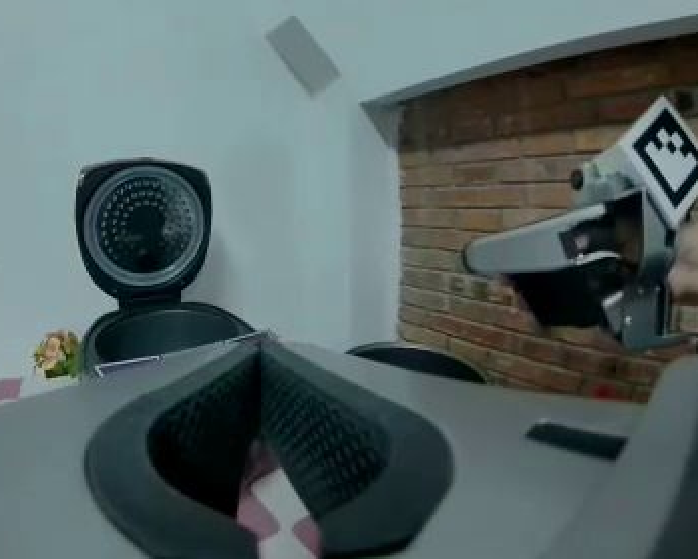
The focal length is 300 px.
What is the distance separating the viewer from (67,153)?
0.407 meters

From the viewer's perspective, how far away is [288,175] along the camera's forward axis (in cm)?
82.5

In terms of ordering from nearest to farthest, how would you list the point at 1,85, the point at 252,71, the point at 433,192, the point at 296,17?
the point at 1,85 < the point at 296,17 < the point at 252,71 < the point at 433,192

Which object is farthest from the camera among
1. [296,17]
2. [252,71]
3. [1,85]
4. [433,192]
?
[433,192]

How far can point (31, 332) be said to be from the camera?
17.03 inches

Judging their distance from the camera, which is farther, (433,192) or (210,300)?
(433,192)

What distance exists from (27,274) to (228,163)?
0.546 m

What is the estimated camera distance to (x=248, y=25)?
62.4 centimetres

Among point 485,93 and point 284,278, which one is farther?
point 284,278

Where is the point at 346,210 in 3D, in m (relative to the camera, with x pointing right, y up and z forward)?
(-0.002, 0.186, 0.820)

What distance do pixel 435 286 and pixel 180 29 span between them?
3.270 feet

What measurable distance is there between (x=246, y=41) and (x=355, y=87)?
0.340 metres

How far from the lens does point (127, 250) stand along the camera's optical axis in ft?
1.523

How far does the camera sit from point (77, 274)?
0.484m

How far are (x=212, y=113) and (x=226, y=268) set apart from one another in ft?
1.344

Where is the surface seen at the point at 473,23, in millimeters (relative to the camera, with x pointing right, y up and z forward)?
(307, 515, 511)

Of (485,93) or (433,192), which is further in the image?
(433,192)

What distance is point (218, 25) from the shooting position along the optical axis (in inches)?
22.18

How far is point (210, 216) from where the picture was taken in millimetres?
550

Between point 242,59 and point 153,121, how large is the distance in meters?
0.319

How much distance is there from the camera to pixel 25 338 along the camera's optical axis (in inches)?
16.72

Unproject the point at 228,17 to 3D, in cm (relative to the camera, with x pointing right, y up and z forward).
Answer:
(-29.0, 70.7, 57.5)

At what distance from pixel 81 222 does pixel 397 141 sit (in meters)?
0.868
